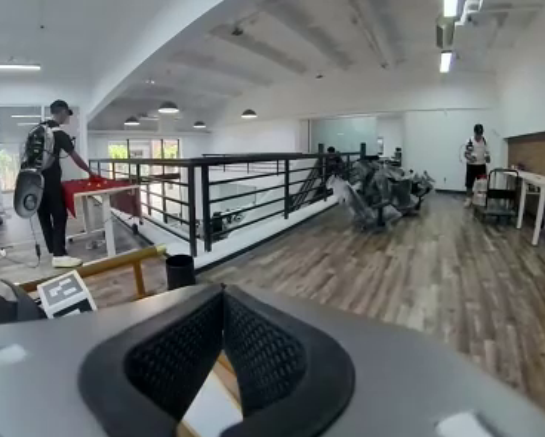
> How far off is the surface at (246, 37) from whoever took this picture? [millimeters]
3673 millimeters
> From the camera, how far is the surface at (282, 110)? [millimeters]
5556 millimeters
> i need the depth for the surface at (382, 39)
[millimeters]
3557 millimeters
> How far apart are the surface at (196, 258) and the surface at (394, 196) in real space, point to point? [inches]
121.9 inches
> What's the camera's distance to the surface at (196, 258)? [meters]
2.007 meters
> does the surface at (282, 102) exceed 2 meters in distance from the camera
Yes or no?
yes
